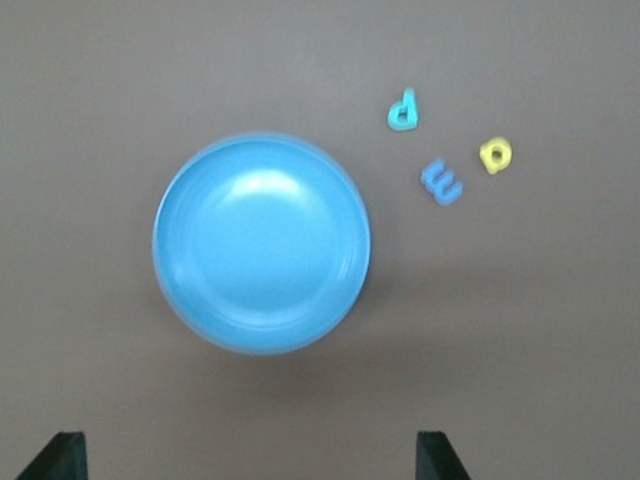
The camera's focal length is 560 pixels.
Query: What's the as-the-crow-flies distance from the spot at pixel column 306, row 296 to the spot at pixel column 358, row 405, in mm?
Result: 120
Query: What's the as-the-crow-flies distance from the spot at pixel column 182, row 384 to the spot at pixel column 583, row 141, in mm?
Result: 439
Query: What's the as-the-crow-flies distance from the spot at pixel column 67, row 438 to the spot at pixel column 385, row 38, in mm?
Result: 447
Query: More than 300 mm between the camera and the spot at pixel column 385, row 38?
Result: Yep.
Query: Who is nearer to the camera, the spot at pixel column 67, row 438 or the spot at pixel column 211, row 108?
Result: spot at pixel column 67, row 438
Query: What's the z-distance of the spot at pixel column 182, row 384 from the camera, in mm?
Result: 546
